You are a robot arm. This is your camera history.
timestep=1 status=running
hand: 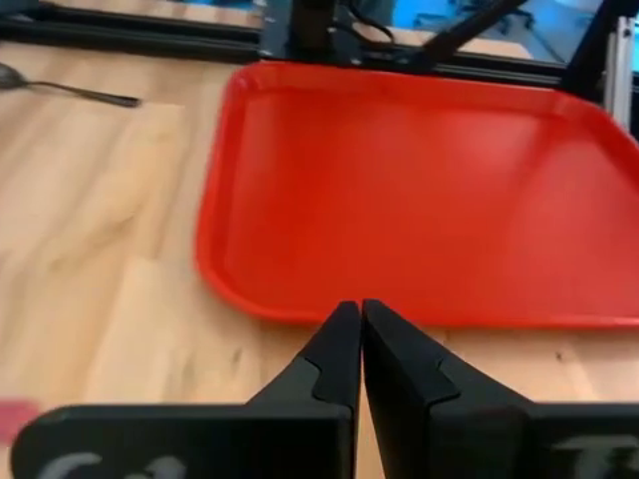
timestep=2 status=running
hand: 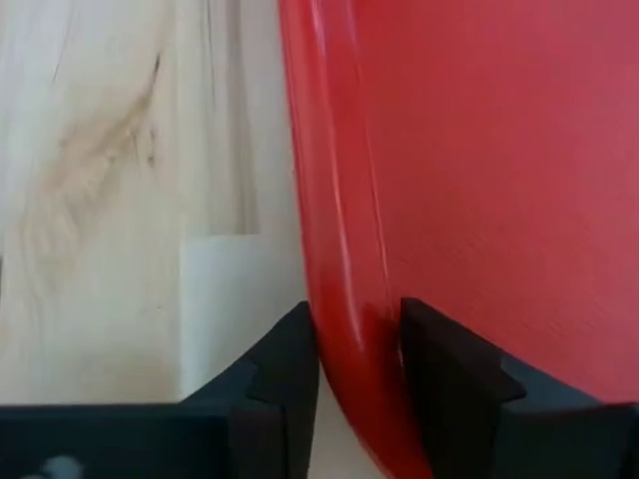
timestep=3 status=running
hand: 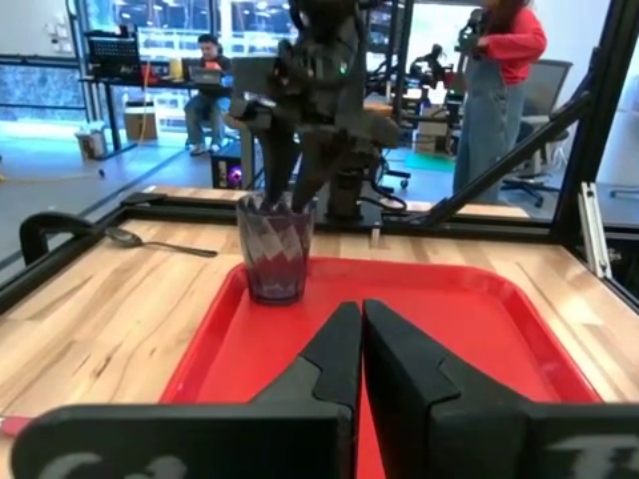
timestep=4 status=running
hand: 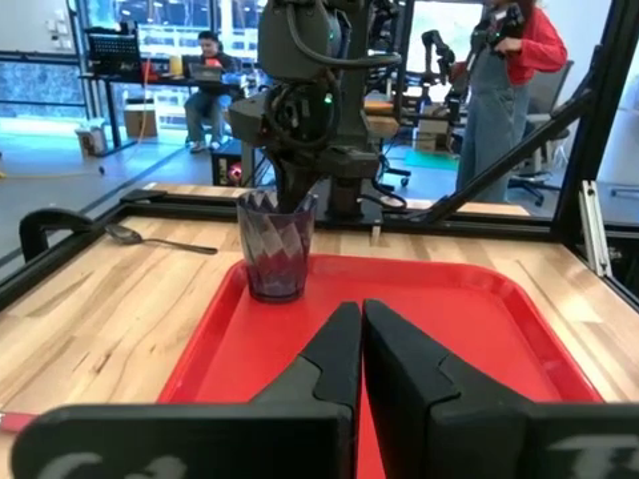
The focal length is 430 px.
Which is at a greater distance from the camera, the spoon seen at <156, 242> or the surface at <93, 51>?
the surface at <93, 51>
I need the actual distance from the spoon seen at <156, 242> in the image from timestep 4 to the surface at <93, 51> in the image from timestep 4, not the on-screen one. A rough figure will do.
around 4003mm
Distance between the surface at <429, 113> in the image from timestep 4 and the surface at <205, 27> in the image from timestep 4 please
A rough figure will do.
around 2221mm
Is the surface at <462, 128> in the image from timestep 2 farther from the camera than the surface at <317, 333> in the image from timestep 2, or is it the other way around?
the surface at <462, 128> in the image from timestep 2
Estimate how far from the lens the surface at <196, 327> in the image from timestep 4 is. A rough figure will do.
around 409mm
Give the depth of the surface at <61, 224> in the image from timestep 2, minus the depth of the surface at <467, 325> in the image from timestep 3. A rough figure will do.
-382mm
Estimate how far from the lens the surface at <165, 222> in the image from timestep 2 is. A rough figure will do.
around 101mm
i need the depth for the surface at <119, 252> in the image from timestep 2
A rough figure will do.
around 98mm
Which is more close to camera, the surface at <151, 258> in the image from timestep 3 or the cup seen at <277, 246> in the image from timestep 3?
the cup seen at <277, 246> in the image from timestep 3
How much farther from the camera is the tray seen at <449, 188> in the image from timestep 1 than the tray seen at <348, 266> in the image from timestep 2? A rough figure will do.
307mm
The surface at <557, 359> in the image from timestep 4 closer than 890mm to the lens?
yep
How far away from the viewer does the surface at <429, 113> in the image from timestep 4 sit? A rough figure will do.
around 3629mm
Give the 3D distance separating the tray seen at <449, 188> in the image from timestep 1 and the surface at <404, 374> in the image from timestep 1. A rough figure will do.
around 363mm
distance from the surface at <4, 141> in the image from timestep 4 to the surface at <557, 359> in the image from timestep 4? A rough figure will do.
around 5265mm
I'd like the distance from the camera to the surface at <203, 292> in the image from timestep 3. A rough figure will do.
around 523mm
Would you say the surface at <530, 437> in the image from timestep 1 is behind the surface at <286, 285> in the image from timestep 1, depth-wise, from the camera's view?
nope
